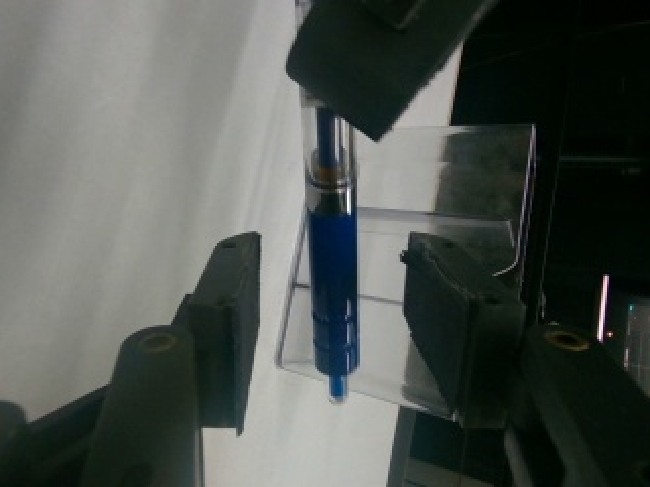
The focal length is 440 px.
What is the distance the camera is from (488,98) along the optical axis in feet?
5.206

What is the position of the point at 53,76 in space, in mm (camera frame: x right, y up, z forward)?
(-69, 43, 107)

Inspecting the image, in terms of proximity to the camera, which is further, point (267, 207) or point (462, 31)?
point (267, 207)

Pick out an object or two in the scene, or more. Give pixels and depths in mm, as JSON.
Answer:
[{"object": "pen", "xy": [334, 264], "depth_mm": 102}]

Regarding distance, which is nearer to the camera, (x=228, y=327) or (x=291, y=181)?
(x=228, y=327)

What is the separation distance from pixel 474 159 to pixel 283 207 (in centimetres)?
8.8

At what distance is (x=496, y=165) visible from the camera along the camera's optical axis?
191mm

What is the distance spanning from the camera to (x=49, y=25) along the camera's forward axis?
0.105 meters

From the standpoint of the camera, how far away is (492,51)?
1618 mm

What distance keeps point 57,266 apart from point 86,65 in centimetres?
5.5

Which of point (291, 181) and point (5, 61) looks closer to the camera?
point (5, 61)

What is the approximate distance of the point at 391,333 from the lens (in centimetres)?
19.6

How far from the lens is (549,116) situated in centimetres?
149.5

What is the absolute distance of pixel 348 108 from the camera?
0.081 metres

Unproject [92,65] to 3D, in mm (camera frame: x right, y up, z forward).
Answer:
(-64, 49, 116)

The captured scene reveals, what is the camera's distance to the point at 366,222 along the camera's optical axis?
21.1 cm

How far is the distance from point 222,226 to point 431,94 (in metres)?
0.310

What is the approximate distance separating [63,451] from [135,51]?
0.112m
